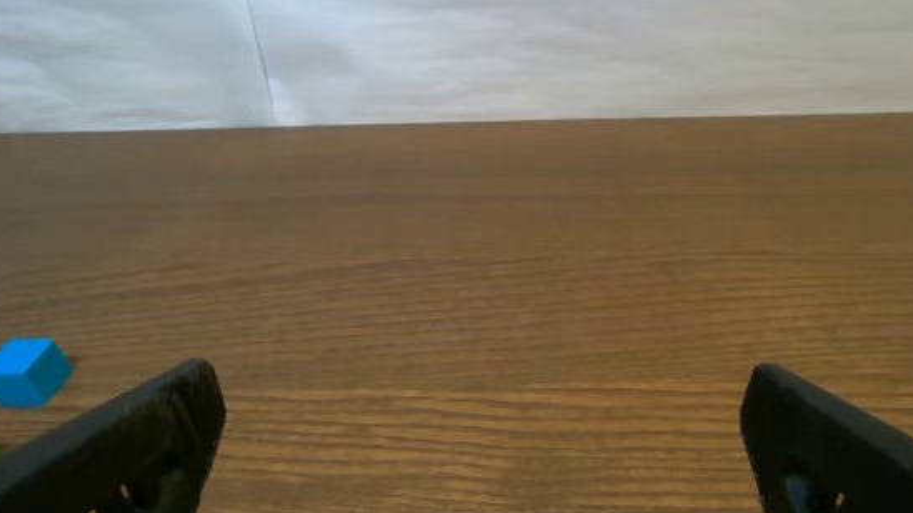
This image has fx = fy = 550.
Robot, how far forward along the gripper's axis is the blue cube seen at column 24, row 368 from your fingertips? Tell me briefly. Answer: About 14.6 cm, forward only.
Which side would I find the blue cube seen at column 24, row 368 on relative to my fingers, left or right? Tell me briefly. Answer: Left, I think.
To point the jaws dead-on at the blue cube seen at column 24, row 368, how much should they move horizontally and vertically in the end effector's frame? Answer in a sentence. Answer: It's 25.2 cm left and 13.7 cm down.
